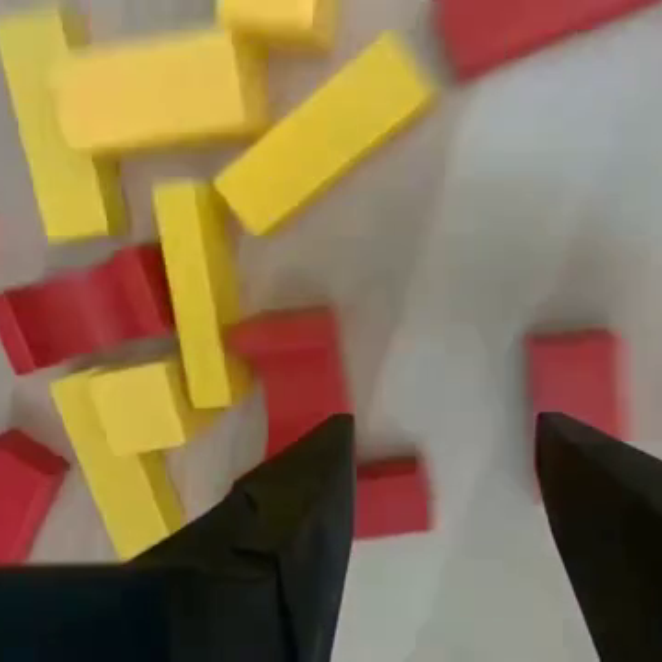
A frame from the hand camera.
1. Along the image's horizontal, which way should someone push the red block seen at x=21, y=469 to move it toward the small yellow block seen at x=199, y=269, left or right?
right
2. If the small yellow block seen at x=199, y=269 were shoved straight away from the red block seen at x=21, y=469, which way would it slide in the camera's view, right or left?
right
